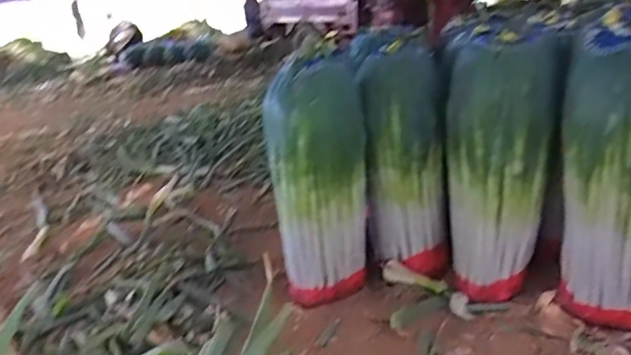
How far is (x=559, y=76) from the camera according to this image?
4.728 feet

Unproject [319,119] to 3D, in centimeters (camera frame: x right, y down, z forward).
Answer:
(1.0, -15.2, 144.1)

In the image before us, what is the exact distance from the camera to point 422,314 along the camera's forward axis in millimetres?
1472

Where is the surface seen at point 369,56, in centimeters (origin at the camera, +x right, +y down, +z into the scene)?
(16.4, -37.0, 167.9)

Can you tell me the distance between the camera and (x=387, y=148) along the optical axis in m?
1.576

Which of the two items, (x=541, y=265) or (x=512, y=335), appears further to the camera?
(x=541, y=265)

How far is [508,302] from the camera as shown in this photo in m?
1.486

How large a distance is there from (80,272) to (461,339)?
1.370m

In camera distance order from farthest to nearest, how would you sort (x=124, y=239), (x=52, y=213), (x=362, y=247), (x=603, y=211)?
(x=52, y=213) > (x=124, y=239) > (x=362, y=247) > (x=603, y=211)

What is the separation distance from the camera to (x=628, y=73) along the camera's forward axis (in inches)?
51.78

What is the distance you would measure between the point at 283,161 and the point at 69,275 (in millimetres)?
1016

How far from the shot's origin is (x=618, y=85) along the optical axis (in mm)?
1368

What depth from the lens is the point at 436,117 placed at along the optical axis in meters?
1.622

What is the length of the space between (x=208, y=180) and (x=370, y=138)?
4.328 feet

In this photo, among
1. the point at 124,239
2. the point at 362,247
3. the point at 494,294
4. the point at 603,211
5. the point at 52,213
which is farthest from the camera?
the point at 52,213

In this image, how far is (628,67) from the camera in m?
1.300

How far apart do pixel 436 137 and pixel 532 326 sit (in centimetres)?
58.8

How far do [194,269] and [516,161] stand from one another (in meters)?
1.068

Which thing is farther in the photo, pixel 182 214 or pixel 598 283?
pixel 182 214

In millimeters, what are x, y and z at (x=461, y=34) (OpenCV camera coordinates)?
(434, -424, 1634)

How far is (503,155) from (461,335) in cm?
47.4

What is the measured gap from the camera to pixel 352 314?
151.4cm

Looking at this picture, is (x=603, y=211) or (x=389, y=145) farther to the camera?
(x=389, y=145)
